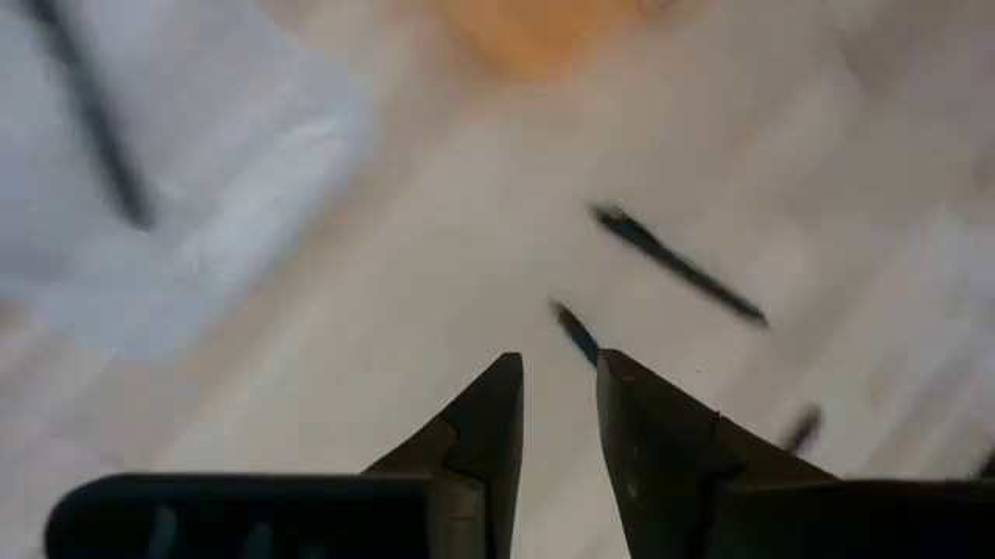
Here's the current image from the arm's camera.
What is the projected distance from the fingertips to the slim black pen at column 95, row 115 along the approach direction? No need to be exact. Around 0.16 m forward.
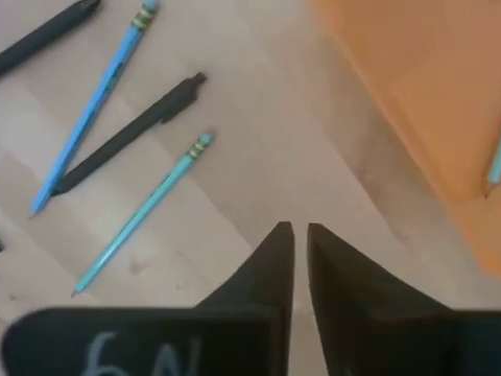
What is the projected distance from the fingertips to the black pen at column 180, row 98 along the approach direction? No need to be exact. Around 0.12 m forward.
